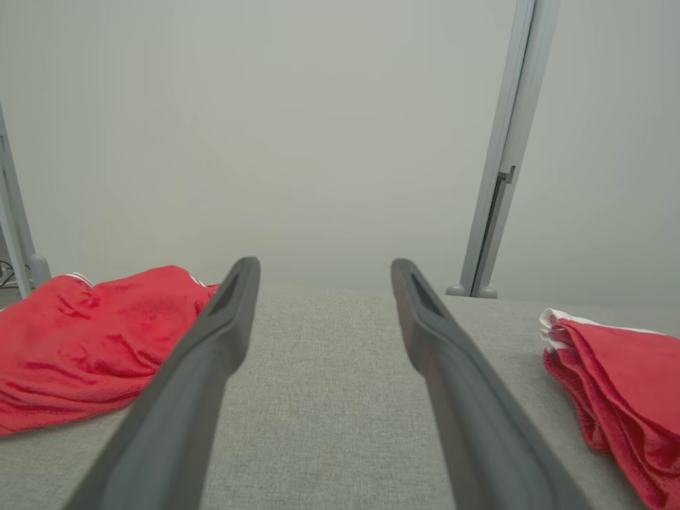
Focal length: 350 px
- How far back from the lens is the point at (x=382, y=105)?
- Approximately 62.4 cm
- How far back from the lens is the point at (x=597, y=455)?
- Approximately 24.3 cm
- How far back from the lens is the point at (x=83, y=439)?
- Approximately 23.9 cm
- How far back from the lens is the point at (x=623, y=352)?
- Approximately 26.7 cm
- How far back from the lens is the point at (x=525, y=290)?
- Approximately 75.4 cm
- How far back from the lens is the point at (x=111, y=214)?
- Approximately 72.8 cm
- the depth at the point at (x=185, y=426)?
- Approximately 6.1 cm
